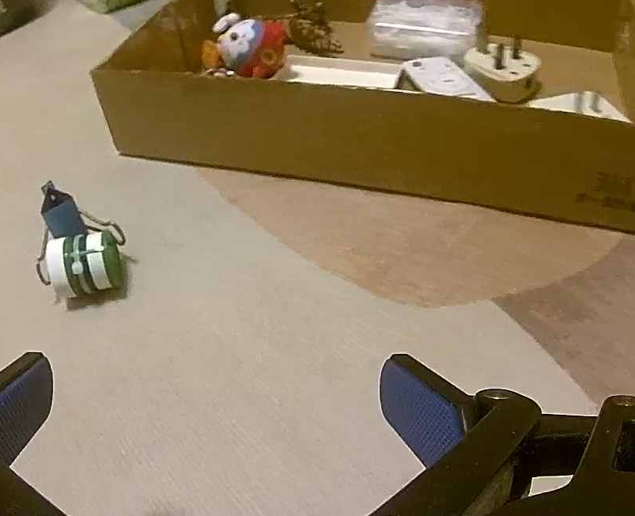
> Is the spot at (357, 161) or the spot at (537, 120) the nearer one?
The spot at (537, 120).
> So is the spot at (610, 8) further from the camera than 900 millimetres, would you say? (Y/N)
N
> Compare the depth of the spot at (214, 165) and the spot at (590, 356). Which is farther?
The spot at (214, 165) lies farther out.
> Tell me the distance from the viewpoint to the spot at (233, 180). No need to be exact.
Roughly 347 millimetres.
